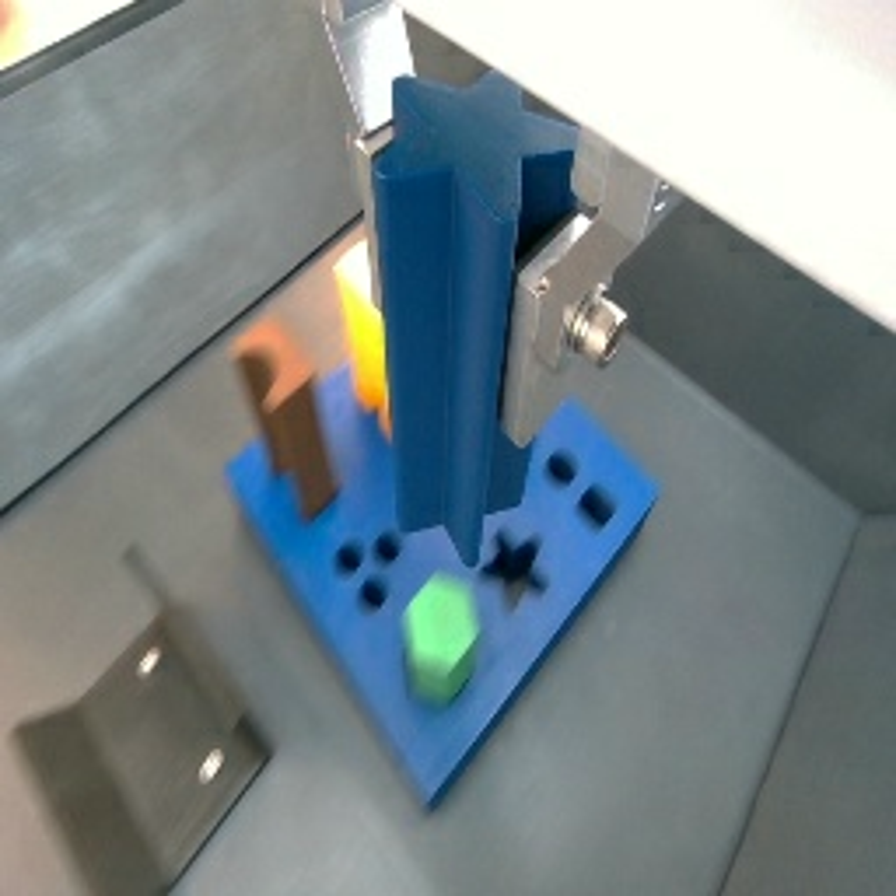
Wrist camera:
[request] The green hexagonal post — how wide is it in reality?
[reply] To fit around the green hexagonal post, the fingers should spread 4.0 cm.
